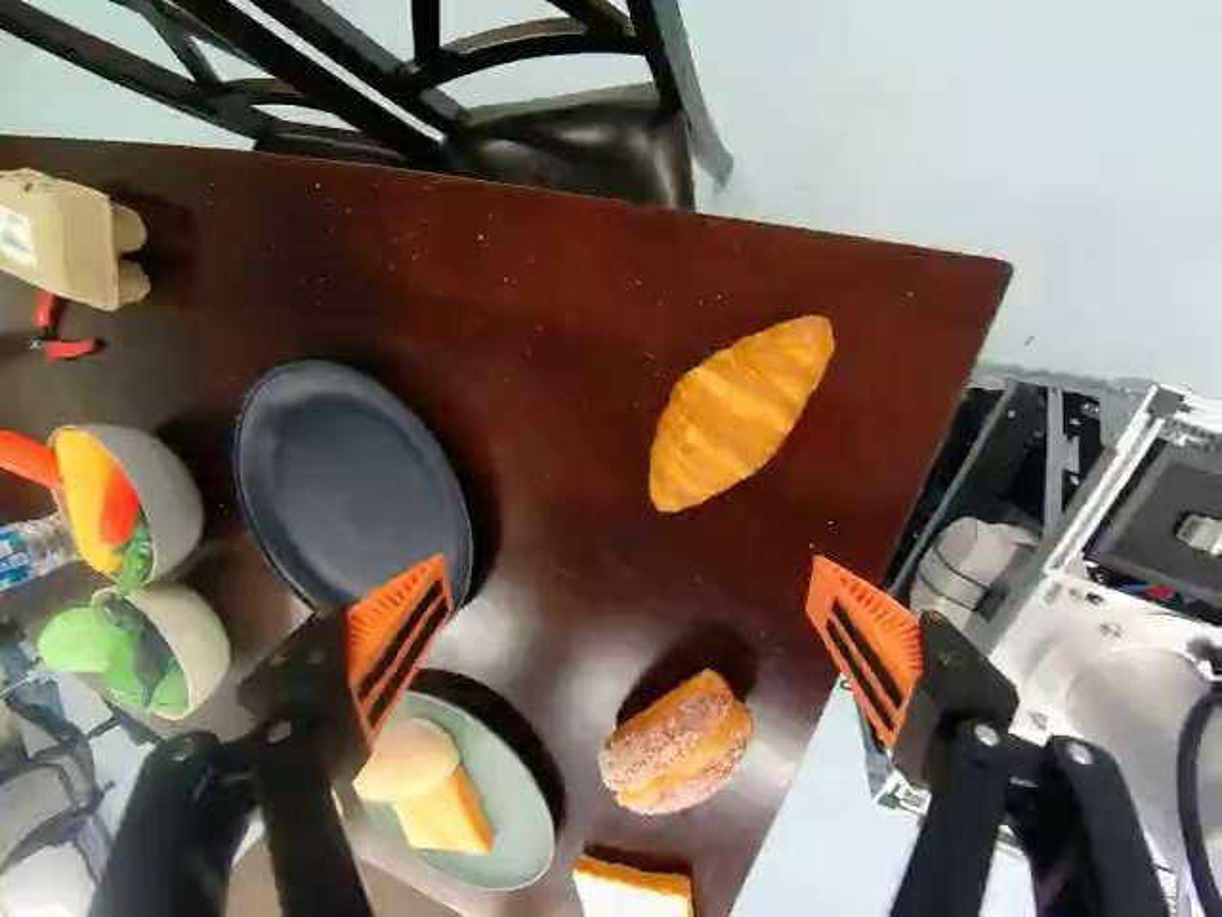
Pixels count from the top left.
Of the two, the bench at (535, 287) and the empty plate at (354, 478), which is closest to the camera? Format: JSON
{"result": "bench"}
How wide is the croissant at (739, 413) from the gripper's point of view in meters? Format: JSON
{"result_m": 0.065}
How long does the croissant at (739, 413) measure from end to end in meters? Format: JSON
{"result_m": 0.121}
From the camera's point of view, which is nearer: the sugared roll at (678, 746) or the croissant at (739, 413)? Format: JSON
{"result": "croissant"}
